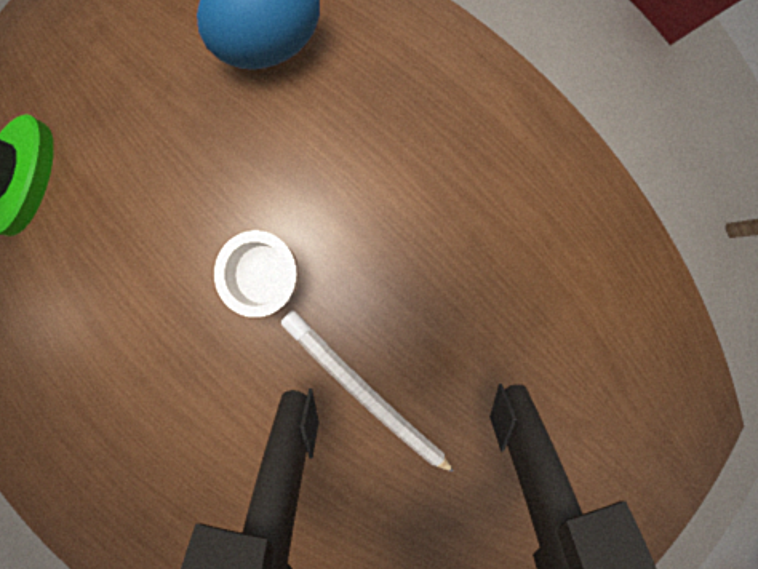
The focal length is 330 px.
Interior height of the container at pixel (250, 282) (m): 0.017
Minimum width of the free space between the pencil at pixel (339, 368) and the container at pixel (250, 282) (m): 0.005
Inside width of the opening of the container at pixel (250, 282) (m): 0.029
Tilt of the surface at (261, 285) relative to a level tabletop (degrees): 0
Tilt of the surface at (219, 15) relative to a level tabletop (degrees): 49
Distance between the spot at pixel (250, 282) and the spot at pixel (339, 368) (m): 0.061
